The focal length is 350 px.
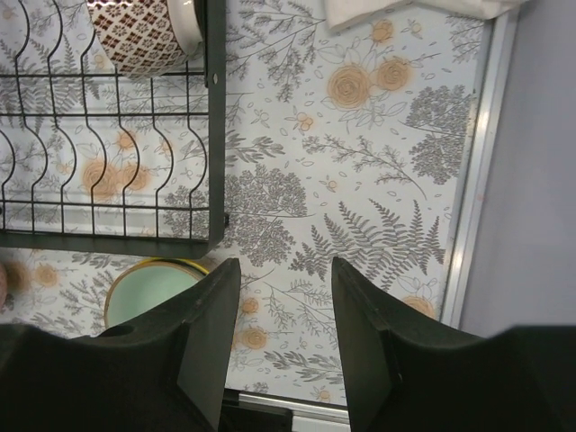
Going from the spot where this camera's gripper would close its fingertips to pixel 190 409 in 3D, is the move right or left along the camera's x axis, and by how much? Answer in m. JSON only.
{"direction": "left", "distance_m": 0.020}

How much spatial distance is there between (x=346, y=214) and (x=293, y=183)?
0.203 feet

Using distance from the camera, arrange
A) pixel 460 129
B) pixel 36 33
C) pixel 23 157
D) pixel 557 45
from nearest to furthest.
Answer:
1. pixel 557 45
2. pixel 460 129
3. pixel 36 33
4. pixel 23 157

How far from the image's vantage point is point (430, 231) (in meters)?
0.349

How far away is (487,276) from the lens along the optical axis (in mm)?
353

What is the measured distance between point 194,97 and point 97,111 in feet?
0.354

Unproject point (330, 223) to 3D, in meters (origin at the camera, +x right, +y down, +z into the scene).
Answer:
(0.043, 0.004, 0.360)

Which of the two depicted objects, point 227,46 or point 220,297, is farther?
point 227,46

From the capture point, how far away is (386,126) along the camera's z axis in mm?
333

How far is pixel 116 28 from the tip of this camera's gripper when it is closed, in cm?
21.0

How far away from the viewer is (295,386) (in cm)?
40.4

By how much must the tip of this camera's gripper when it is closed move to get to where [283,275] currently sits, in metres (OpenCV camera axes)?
(-0.003, 0.040, 0.229)

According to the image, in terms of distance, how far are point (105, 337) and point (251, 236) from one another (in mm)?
307

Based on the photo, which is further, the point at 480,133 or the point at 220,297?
the point at 480,133

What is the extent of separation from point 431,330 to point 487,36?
0.335 metres

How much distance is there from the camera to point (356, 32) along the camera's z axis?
320 mm

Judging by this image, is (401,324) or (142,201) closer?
(401,324)

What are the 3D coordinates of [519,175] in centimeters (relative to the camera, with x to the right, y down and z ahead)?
(19.9, -3.8, 30.2)

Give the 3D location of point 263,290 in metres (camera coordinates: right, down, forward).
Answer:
(-0.027, 0.076, 0.385)

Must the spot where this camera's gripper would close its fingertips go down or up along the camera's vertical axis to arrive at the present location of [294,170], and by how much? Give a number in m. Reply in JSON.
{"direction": "up", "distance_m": 0.068}

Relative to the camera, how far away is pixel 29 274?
419 millimetres

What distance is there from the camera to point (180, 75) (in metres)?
0.343

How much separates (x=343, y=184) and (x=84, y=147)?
279 mm

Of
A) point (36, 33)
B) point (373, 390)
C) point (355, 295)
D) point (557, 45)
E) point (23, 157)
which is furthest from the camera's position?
point (23, 157)

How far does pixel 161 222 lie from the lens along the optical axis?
383 mm

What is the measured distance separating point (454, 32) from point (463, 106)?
6.4 centimetres

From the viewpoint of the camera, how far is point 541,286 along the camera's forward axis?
0.865 ft
